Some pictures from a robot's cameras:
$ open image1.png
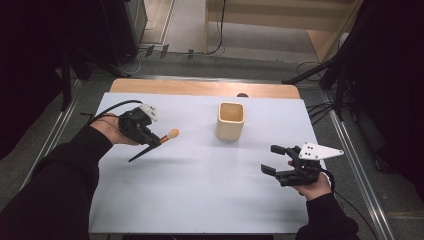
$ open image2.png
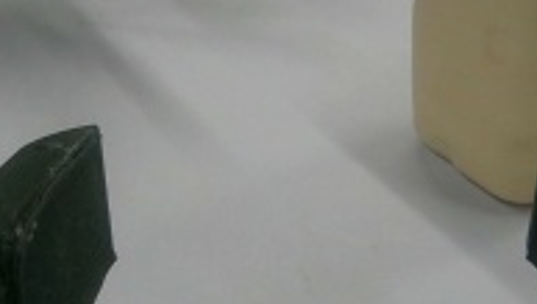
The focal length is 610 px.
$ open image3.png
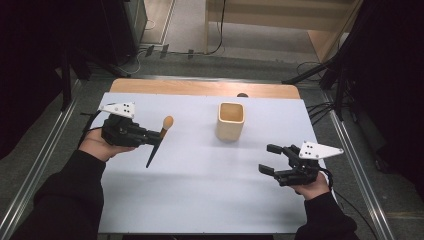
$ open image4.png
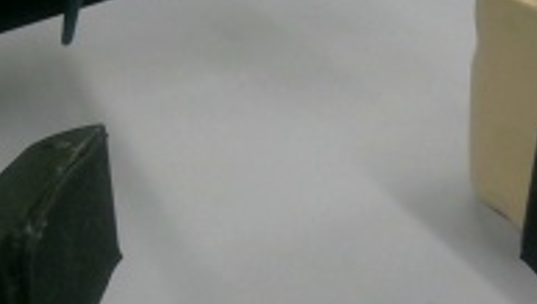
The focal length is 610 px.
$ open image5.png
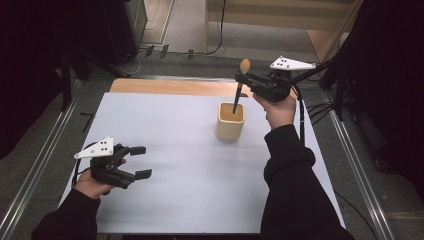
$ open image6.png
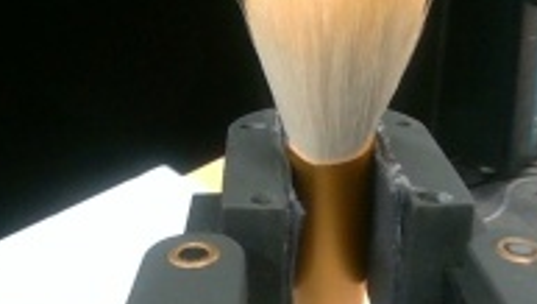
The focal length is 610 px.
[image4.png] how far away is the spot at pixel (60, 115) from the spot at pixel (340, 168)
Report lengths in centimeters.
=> Approx. 22.3 cm.
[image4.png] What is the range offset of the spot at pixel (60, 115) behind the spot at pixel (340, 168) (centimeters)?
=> Approx. 10.7 cm.
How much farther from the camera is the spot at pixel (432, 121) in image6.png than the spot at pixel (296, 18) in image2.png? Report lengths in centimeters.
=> 101.5 cm.
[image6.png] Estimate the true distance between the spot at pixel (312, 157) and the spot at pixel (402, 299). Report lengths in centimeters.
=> Approx. 2.5 cm.
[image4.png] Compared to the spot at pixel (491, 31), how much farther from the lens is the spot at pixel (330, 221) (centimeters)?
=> Approx. 6.5 cm.
